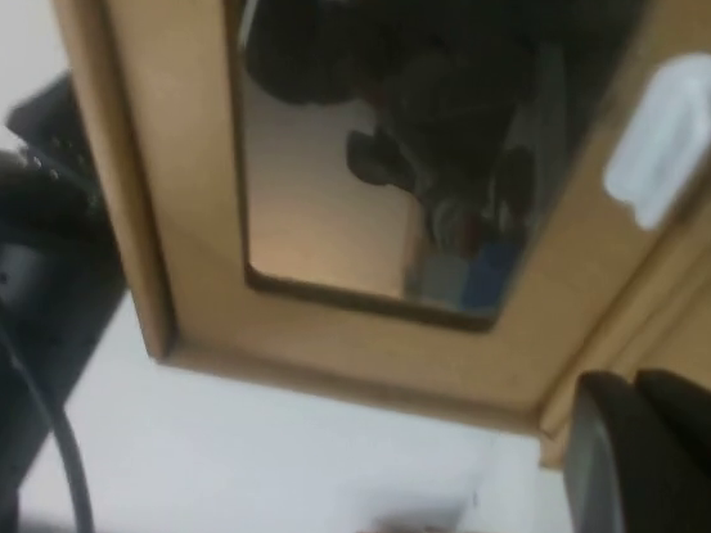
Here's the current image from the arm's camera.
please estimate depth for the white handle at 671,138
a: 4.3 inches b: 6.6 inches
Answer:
b
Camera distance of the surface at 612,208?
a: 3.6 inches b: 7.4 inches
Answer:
b
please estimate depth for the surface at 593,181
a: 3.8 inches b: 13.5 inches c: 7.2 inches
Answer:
c
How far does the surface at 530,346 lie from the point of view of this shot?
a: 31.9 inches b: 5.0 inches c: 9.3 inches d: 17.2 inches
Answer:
c
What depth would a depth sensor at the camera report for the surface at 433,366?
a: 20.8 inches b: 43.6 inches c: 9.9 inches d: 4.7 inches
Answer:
c
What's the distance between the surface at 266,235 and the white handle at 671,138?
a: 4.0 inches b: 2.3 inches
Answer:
a
